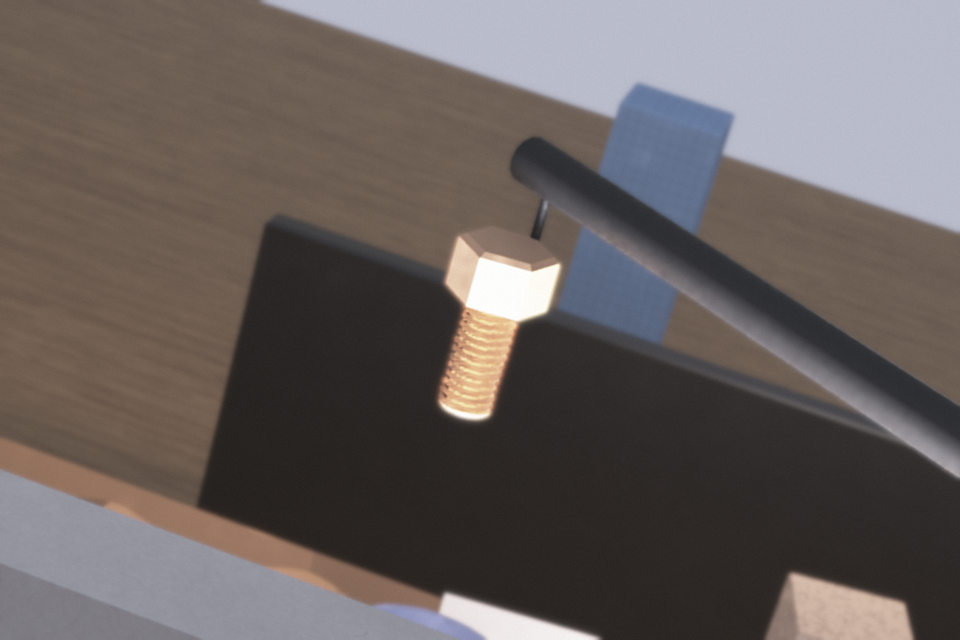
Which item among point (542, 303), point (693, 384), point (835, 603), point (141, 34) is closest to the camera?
point (542, 303)

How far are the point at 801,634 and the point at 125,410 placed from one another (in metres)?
2.40

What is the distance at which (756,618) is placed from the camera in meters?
2.42

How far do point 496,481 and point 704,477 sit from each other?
234 mm

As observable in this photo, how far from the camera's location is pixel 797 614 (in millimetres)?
1112

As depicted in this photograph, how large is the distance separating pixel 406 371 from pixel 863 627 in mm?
1343

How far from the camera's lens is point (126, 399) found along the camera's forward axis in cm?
342.4

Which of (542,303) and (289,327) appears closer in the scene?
(542,303)

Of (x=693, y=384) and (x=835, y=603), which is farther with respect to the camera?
(x=693, y=384)

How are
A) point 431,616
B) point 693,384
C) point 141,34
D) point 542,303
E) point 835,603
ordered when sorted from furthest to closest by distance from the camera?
1. point 141,34
2. point 693,384
3. point 835,603
4. point 431,616
5. point 542,303

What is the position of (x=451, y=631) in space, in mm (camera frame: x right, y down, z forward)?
(-13, 143, 1003)

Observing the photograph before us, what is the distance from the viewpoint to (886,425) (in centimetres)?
38.4

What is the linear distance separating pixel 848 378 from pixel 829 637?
0.73 meters

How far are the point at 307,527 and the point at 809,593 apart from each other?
4.711 feet

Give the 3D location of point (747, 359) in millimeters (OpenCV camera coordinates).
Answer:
(523, 77, 4279)

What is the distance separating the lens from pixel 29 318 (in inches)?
141.67

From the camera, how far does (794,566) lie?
2.39 metres

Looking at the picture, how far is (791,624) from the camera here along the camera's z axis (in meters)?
1.11

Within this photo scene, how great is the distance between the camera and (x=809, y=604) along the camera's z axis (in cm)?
112.6

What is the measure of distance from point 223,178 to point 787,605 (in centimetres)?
339.3

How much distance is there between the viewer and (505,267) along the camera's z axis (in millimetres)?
441

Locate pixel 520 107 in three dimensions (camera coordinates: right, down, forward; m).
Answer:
(0.101, -0.528, 5.442)
